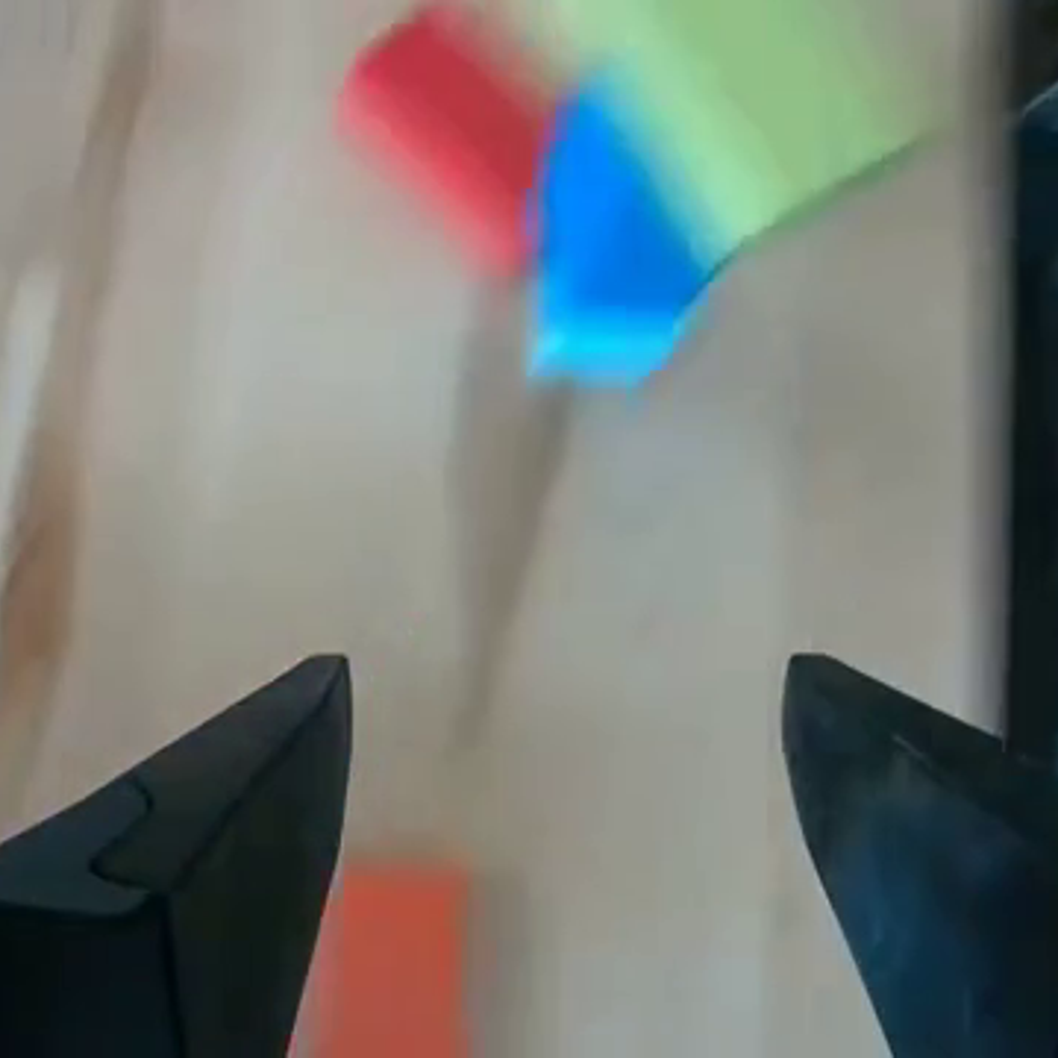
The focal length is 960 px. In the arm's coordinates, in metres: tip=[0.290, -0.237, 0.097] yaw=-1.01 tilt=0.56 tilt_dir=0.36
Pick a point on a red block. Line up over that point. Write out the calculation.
Red block: pixel (442, 104)
Spot straight below the gripper: (479, 716)
Gap right in the image ~ -0.011 m
Gap up in the image ~ 0.138 m
Image right, in the arm's axes = (cos(yaw), sin(yaw)) = (cos(-1.01), sin(-1.01)) = (0.532, -0.847)
Image up, in the arm's axes = (-sin(yaw), cos(yaw)) = (0.847, 0.532)
Move = gap right * image right + gap up * image up = -0.011 * (0.532, -0.847) + 0.138 * (0.847, 0.532) = (0.111, 0.083) m
New position = tip + move = (0.290, -0.237) + (0.111, 0.083) = (0.401, -0.154) m
Distance to move = sqrt(0.111**2 + 0.083**2) = 0.139 m
Lined up already (within 0.02 m)? 0.139 >= 0.02, so no
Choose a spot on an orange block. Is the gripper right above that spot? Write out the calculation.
Orange block: pixel (389, 956)
Spot straight below the gripper: (479, 716)
Gap right in the image ~ -0.020 m
Gap up in the image ~ -0.048 m
Image right, in the arm's axes = (cos(yaw), sin(yaw)) = (cos(-1.01), sin(-1.01)) = (0.532, -0.847)
Image up, in the arm's axes = (-sin(yaw), cos(yaw)) = (0.847, 0.532)
Move = gap right * image right + gap up * image up = -0.020 * (0.532, -0.847) + (-0.048) * (0.847, 0.532) = (-0.051, -0.009) m
New position = tip + move = (0.290, -0.237) + (-0.051, -0.009) = (0.239, -0.246) m
Distance to move = sqrt((-0.051)**2 + (-0.009)**2) = 0.052 m
Lined up (within 0.02 m)? 0.052 >= 0.02, so no
